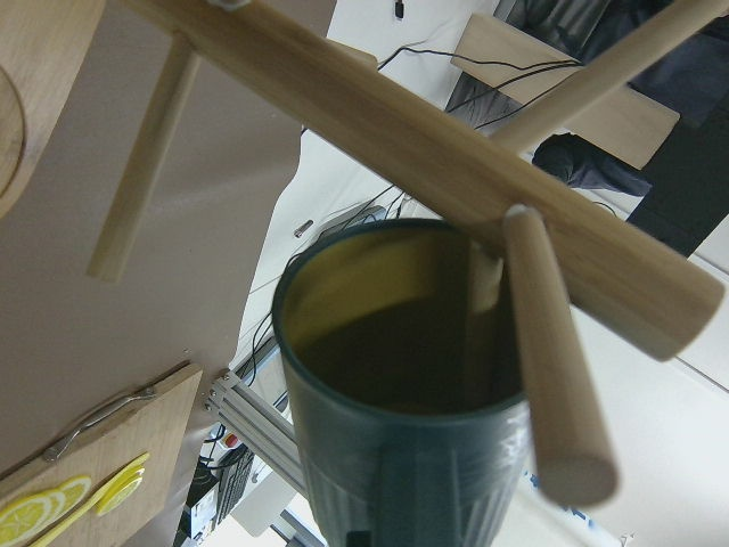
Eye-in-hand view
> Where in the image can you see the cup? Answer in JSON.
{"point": [386, 376]}
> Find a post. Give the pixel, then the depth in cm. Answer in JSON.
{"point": [399, 124], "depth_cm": 14.0}
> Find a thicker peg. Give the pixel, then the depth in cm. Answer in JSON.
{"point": [553, 364], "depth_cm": 8.0}
